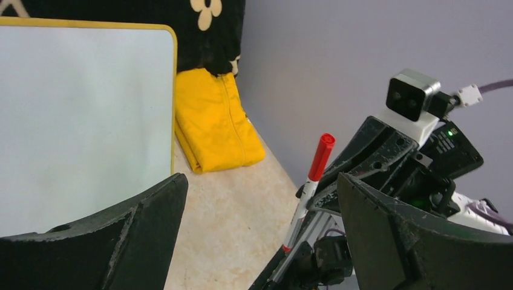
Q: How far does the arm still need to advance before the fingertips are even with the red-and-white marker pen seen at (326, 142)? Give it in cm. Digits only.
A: 5.1
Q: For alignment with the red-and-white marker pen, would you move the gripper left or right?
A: right
